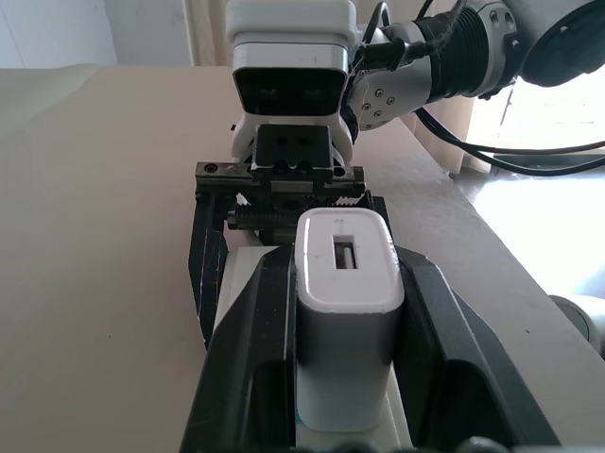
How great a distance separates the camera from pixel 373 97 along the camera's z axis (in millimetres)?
257

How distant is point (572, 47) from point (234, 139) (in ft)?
0.75

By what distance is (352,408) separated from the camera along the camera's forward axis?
8.8 centimetres

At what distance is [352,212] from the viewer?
0.10 meters

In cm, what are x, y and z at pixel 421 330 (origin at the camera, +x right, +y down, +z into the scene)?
(2.1, 1.8, 6.5)

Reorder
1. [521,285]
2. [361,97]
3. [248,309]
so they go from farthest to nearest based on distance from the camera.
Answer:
[361,97] → [521,285] → [248,309]

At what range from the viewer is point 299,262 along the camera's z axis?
0.263 ft

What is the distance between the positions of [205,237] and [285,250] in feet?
0.26

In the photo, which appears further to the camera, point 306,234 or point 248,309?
point 306,234

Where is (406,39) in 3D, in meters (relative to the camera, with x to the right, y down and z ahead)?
(0.067, -0.123, 0.242)

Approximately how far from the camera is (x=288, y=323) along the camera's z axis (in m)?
0.06

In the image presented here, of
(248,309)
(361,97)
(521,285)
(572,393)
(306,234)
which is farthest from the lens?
(361,97)

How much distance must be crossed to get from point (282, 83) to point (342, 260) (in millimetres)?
90

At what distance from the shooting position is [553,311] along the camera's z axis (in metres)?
0.18

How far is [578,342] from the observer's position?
0.553 feet

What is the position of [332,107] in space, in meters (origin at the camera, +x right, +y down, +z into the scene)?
(0.013, -0.054, 0.166)

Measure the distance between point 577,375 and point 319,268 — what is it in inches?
5.74

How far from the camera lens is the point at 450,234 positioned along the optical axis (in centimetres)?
23.7

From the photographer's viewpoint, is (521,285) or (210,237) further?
(521,285)

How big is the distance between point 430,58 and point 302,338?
0.24m

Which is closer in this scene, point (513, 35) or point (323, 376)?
point (323, 376)

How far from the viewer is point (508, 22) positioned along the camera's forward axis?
239 mm

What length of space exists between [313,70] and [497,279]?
0.494ft
